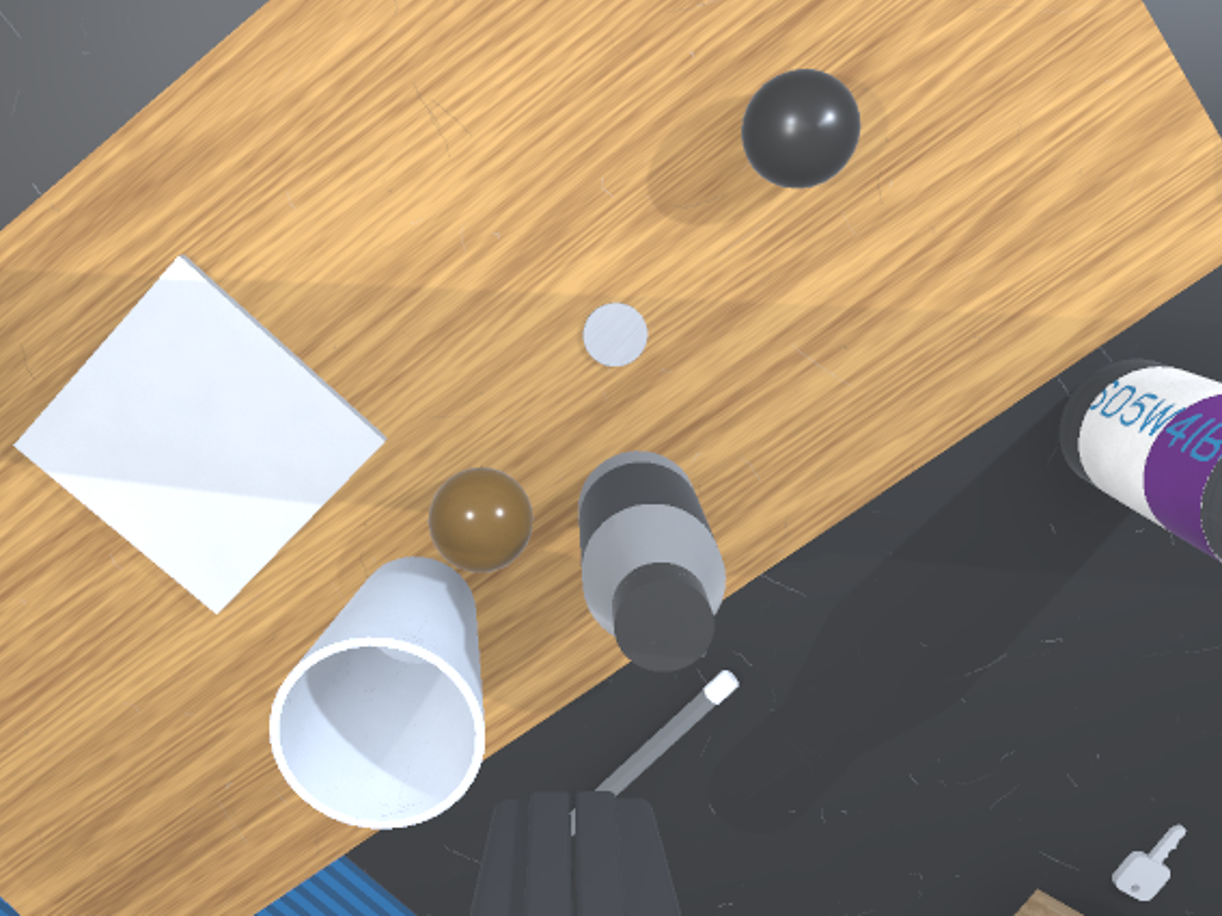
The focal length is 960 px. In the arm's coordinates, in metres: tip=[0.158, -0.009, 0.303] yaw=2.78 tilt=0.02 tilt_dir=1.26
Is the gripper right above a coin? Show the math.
Coin: pixel (615, 335)
Going straight down, the gripper lands at: (564, 413)
Error right in the image ≈ 0.019 m
Error up in the image ≈ 0.031 m
Image right, in the arm's axes = (cos(yaw), sin(yaw)) = (cos(2.78), sin(2.78)) = (-0.935, 0.354)
Image up, in the arm's axes = (-sin(yaw), cos(yaw)) = (-0.354, -0.935)
Move = error right × image right + error up × image up = 0.019 × (-0.935, 0.354) + 0.031 × (-0.354, -0.935) = (-0.029, -0.022) m
Target = tip + move = (0.158, -0.009) + (-0.029, -0.022) = (0.129, -0.031) m
Distance to move = √((-0.029)² + (-0.022)²) = 0.036 m
Lined up (within 0.02 m)? 0.036 ≥ 0.02, so no
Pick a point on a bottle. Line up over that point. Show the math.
Bottle: pixel (649, 561)
Going straight down, the gripper lands at: (564, 413)
Error right in the image ≈ 0.025 m
Error up in the image ≈ -0.025 m
Image right, in the arm's axes = (cos(yaw), sin(yaw)) = (cos(2.78), sin(2.78)) = (-0.935, 0.354)
Image up, in the arm's axes = (-sin(yaw), cos(yaw)) = (-0.354, -0.935)
Move = error right × image right + error up × image up = 0.025 × (-0.935, 0.354) + (-0.025) × (-0.354, -0.935) = (-0.015, 0.032) m
Target = tip + move = (0.158, -0.009) + (-0.015, 0.032) = (0.143, 0.023) m
Distance to move = √((-0.015)² + 0.032²) = 0.035 m
Lined up before the move (within 0.02 m)? 0.035 ≥ 0.02, so no
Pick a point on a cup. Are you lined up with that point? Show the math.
Cup: pixel (386, 703)
Going straight down, the gripper lands at: (564, 413)
Error right in the image ≈ -0.072 m
Error up in the image ≈ -0.107 m
Image right, in the arm's axes = (cos(yaw), sin(yaw)) = (cos(2.78), sin(2.78)) = (-0.935, 0.354)
Image up, in the arm's axes = (-sin(yaw), cos(yaw)) = (-0.354, -0.935)
Move = error right × image right + error up × image up = -0.072 × (-0.935, 0.354) + (-0.107) × (-0.354, -0.935) = (0.105, 0.075) m
Target = tip + move = (0.158, -0.009) + (0.105, 0.075) = (0.263, 0.066) m
Distance to move = √(0.105² + 0.075²) = 0.129 m
Lined up (within 0.02 m)? 0.129 ≥ 0.02, so no
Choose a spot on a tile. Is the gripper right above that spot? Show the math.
Tile: pixel (199, 436)
Going straight down, the gripper lands at: (564, 413)
Error right in the image ≈ -0.143 m
Error up in the image ≈ -0.006 m
Image right, in the arm's axes = (cos(yaw), sin(yaw)) = (cos(2.78), sin(2.78)) = (-0.935, 0.354)
Image up, in the arm's axes = (-sin(yaw), cos(yaw)) = (-0.354, -0.935)
Move = error right × image right + error up × image up = -0.143 × (-0.935, 0.354) + (-0.006) × (-0.354, -0.935) = (0.136, -0.045) m
Target = tip + move = (0.158, -0.009) + (0.136, -0.045) = (0.294, -0.054) m
Distance to move = √(0.136² + (-0.045)²) = 0.143 m
Lined up (within 0.02 m)? 0.143 ≥ 0.02, so no
